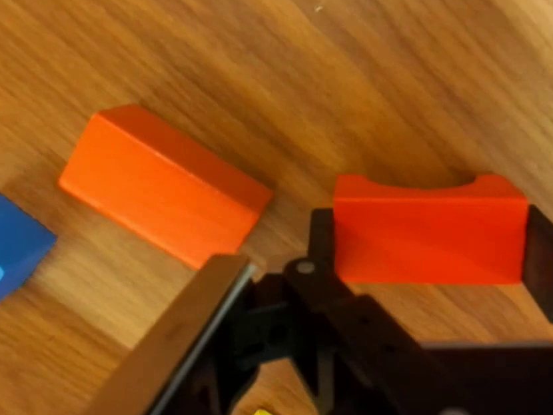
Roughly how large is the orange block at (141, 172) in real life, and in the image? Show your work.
Real span ≈ 5.8 cm
Edges: (82, 135), (245, 236)
Span in the image = √((245 − 82)² + (236 − 135)²) = 192 px
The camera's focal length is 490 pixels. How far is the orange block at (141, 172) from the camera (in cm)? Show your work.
Distance = focal length × real span / span in the image = 490 × 5.8 / 192 = 14.8 cm
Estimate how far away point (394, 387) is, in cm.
7.6
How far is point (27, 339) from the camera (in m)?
0.204
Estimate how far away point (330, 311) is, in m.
0.098
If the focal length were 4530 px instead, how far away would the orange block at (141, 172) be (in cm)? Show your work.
Distance = focal length × real span / span in the image = 4530 × 5.8 / 192 = 136.8 cm
